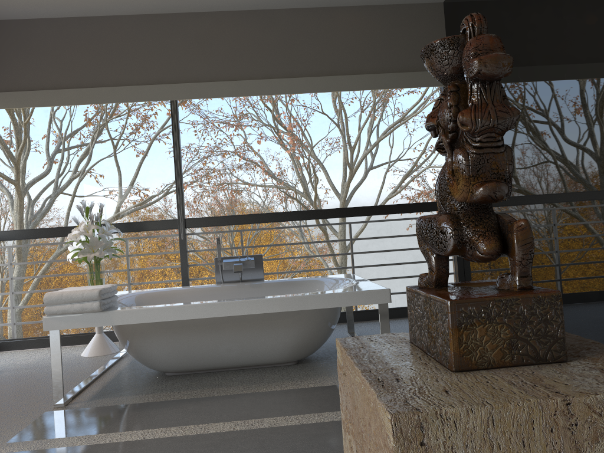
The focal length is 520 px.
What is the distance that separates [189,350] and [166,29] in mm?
3105

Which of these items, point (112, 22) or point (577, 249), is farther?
point (112, 22)

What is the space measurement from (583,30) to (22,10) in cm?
445

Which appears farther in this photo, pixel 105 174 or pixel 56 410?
pixel 105 174

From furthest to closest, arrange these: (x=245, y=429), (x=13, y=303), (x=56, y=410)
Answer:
(x=13, y=303) > (x=56, y=410) > (x=245, y=429)

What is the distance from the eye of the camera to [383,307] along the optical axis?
302 centimetres

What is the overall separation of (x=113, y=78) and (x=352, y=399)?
190 inches

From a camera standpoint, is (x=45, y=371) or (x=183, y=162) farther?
(x=183, y=162)

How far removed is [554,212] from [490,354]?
320 cm

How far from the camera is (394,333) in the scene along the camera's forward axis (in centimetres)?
74

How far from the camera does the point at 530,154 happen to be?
3.62 meters

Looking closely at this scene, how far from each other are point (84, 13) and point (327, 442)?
4.36 metres

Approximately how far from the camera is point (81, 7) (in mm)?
4632

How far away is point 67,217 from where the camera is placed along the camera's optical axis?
630 inches

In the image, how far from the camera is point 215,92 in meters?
4.86

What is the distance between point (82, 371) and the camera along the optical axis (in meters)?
3.70

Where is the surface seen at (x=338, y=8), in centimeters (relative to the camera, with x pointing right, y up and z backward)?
(35, 203, -498)

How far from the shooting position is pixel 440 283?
63 cm

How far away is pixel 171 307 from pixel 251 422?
842 millimetres

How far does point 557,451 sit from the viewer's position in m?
0.43

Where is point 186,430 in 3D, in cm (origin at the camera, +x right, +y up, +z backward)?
(-52, -95, -238)

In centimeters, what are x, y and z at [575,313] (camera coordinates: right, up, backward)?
(168, -57, -322)

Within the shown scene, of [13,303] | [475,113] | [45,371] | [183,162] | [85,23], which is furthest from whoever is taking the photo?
[13,303]
